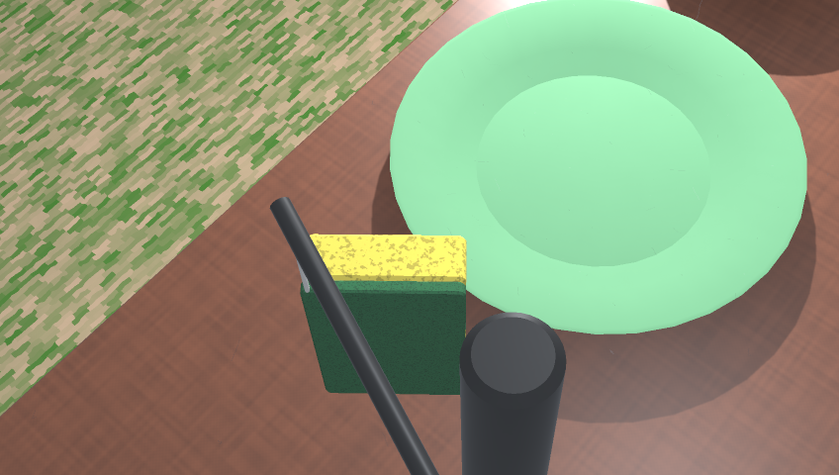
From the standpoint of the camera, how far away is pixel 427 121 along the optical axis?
70.6cm

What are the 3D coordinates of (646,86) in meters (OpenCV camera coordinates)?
(0.152, -0.101, 0.728)

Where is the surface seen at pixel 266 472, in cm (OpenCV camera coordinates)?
(-8.5, 13.0, 60.3)

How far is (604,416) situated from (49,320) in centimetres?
116.2

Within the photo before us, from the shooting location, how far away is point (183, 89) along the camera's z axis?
70.76 inches

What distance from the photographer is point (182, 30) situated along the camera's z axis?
1866mm

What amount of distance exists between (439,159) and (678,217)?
15.3 cm

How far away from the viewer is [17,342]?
5.134ft

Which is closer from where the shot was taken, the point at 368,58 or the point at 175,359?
the point at 175,359

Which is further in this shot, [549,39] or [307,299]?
[549,39]

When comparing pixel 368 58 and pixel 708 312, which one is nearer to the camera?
pixel 708 312

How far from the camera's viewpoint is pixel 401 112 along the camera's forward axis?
70.3 cm

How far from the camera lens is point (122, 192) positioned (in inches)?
66.71

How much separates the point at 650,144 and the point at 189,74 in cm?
124.9

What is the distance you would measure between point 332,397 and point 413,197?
5.25 inches

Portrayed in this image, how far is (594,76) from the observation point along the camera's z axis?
735 mm

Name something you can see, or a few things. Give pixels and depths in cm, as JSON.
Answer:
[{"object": "plate", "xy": [601, 163], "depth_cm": 69.7}]

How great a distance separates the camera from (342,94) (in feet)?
5.834
